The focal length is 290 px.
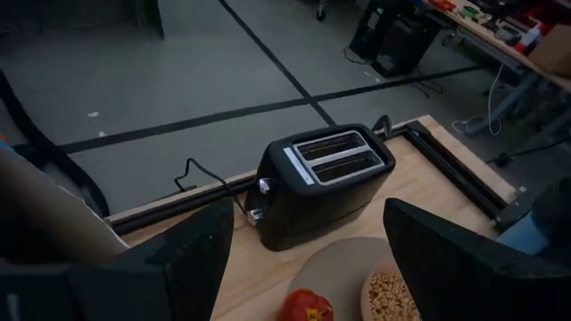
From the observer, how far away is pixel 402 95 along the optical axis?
9.602 feet

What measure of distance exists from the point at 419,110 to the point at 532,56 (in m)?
0.907

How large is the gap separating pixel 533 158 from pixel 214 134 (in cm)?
292.9

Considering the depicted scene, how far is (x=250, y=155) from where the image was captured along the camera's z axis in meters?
1.886

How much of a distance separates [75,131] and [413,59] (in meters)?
3.106

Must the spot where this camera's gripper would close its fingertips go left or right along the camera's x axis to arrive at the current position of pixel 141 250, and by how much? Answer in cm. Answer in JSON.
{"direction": "left", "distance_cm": 4.4}

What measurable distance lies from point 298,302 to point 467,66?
453.5cm

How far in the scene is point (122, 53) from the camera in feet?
7.322

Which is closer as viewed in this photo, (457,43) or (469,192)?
(469,192)

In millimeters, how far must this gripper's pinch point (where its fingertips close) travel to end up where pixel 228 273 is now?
396

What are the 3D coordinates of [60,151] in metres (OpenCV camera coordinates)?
(-1.199, -0.064, 1.508)

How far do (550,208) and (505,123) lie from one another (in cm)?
326.7

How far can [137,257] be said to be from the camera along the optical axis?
0.063m

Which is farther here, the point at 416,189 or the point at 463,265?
the point at 416,189

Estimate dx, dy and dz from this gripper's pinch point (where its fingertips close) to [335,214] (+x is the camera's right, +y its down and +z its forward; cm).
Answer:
(7.2, 6.9, 38.7)

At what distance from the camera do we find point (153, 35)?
2.500 m

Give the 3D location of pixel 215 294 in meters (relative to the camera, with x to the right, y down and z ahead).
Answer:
(-0.022, 0.041, 0.090)

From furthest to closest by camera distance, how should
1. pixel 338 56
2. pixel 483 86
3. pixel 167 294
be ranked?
pixel 483 86 → pixel 338 56 → pixel 167 294

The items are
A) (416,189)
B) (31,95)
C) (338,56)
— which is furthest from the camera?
(338,56)

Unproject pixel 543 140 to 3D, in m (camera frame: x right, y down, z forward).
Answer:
(2.316, -0.206, 2.581)

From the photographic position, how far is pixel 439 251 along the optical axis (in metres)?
0.075

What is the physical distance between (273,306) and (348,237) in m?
0.200

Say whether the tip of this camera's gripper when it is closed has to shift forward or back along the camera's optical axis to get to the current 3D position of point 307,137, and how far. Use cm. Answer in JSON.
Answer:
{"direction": "forward", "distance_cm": 37.3}

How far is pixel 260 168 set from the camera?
18.42 inches

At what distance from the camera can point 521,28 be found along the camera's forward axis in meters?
2.383

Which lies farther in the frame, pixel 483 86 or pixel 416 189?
pixel 483 86

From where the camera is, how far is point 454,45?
4.304 m
